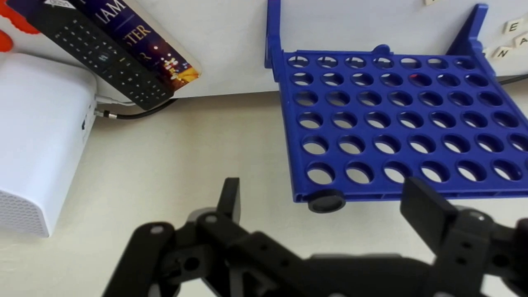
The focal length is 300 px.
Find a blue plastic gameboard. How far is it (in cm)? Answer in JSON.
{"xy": [398, 131], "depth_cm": 28.5}
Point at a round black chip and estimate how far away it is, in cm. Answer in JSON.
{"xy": [327, 202], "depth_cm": 23.5}
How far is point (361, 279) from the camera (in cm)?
8.7
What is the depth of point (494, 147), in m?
0.289
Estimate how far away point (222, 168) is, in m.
0.446
